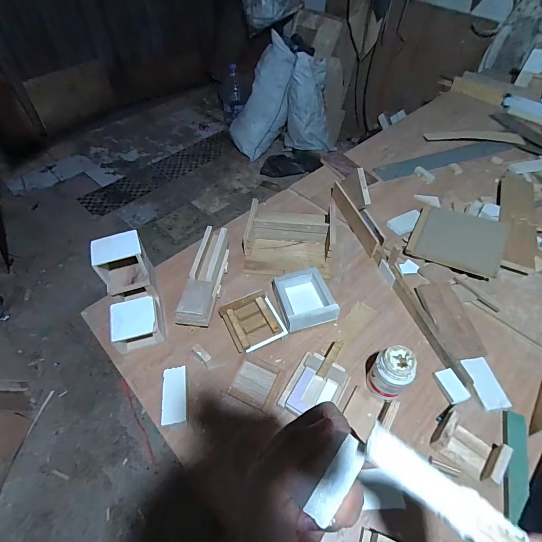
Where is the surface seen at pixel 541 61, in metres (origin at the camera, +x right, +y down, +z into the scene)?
(1.242, -0.963, 1.515)

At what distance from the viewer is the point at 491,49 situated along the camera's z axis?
1850 millimetres

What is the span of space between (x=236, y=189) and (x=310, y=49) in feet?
3.845

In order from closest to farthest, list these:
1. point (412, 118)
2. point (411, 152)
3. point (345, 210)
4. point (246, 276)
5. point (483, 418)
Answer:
point (483, 418)
point (246, 276)
point (345, 210)
point (411, 152)
point (412, 118)

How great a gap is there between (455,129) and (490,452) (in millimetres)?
1239

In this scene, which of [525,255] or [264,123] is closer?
[525,255]

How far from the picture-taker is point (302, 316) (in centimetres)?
80.5

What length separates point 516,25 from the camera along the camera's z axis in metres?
1.735

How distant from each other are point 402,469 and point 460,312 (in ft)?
2.511

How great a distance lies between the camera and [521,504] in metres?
0.601

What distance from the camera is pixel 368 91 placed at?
2.439m

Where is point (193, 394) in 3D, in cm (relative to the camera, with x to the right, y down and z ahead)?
(-17.5, 27.6, 74.2)

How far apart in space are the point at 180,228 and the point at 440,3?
6.552 ft

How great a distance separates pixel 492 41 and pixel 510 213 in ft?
4.607

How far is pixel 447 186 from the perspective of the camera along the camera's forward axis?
1184mm

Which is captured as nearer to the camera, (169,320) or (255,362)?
(255,362)

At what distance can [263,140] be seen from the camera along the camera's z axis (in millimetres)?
2530

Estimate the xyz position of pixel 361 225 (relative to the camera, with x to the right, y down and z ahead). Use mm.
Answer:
(281, -143, 1031)

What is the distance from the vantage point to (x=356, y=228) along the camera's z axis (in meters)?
1.053

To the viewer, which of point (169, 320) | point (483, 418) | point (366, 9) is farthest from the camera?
point (366, 9)

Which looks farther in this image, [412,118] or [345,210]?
[412,118]

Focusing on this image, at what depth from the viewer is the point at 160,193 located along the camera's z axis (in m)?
2.253

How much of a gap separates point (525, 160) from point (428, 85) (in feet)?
3.995
